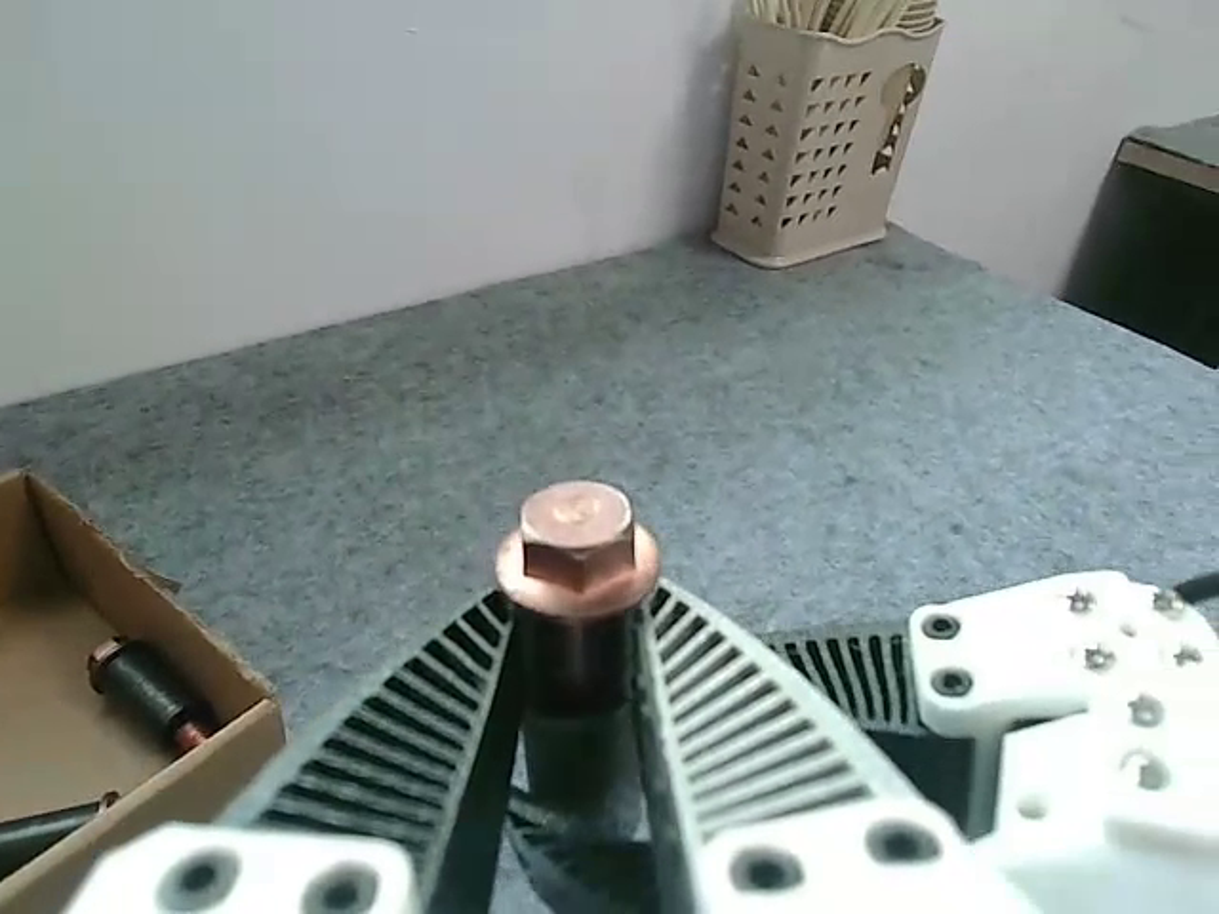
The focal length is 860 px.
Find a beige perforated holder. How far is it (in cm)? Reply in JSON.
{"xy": [825, 124], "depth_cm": 60.8}
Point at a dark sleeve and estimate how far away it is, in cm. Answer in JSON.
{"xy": [574, 694], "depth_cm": 11.5}
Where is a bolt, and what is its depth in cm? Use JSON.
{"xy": [578, 541], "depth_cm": 10.4}
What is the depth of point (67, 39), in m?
0.365
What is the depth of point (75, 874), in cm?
20.1
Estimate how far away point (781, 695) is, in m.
0.094
